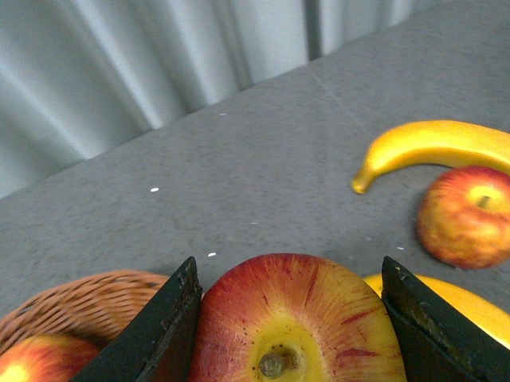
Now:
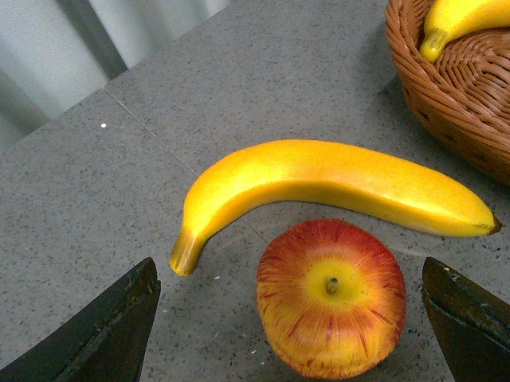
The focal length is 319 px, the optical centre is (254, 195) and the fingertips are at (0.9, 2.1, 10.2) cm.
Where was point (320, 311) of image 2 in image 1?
[476, 209]
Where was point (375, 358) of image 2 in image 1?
[507, 245]
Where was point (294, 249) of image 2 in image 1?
[463, 176]
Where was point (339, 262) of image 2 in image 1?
[492, 189]
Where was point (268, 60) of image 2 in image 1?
[438, 66]
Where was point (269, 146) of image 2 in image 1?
[440, 123]
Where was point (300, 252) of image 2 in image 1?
[467, 178]
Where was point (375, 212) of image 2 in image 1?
out of view
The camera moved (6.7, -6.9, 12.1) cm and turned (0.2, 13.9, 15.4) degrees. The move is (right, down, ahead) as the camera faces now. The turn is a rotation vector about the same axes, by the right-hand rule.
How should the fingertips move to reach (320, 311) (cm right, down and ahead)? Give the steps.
Same point in image 1: (476, 209)
Lens distortion: small
Corrected for the turn = (476, 209) rotated by (-0.2, -13.9, -15.4) degrees = (373, 166)
Disparity in y = 166 − 311 = -145 px
Pixels from centre = 166 − 195 = -29 px
Depth = (focal length × move down − pixels from centre × move ahead) ÷ disparity = (319 × (-6.9) − (-29) × 12.1) ÷ (-145) = (-2201.1 − (-350.9)) ÷ (-145) = -1850.2 ÷ (-145) = 12.8 cm
Right of the camera = (x − centre x) × depth ÷ focal length = (320 − 254) × 12.8 ÷ 319 = 2.6 cm
Down from the camera = (y − centre y) × depth ÷ focal length = (311 − 195) × 12.8 ÷ 319 = 4.7 cm
From the fingertips = (right, down, depth) − fingertips = (2.6, 4.7, 12.8) − (0.9, 2.1, 10.2) = (1.7, 2.6, 2.6) cm
Would the fingertips close on that exact spot? no
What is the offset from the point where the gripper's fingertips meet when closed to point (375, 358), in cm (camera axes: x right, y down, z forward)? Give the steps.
Same point in image 1: (507, 245)
Lens distortion: small
Corrected for the turn = (507, 245) rotated by (-0.2, -13.9, -15.4) degrees = (404, 189)
Disparity in y = 189 − 358 = -169 px
Pixels from centre = 189 − 195 = -6 px
Depth = (focal length × move down − pixels from centre × move ahead) ÷ disparity = (319 × (-6.9) − (-6) × 12.1) ÷ (-169) = (-2201.1 − (-72.6)) ÷ (-169) = -2128.5 ÷ (-169) = 12.6 cm
Right of the camera = (x − centre x) × depth ÷ focal length = (375 − 254) × 12.6 ÷ 319 = 4.8 cm
Down from the camera = (y − centre y) × depth ÷ focal length = (358 − 195) × 12.6 ÷ 319 = 6.4 cm
From the fingertips = (right, down, depth) − fingertips = (4.8, 6.4, 12.6) − (0.9, 2.1, 10.2) = (3.9, 4.3, 2.4) cm
Would the fingertips close on that exact spot? no
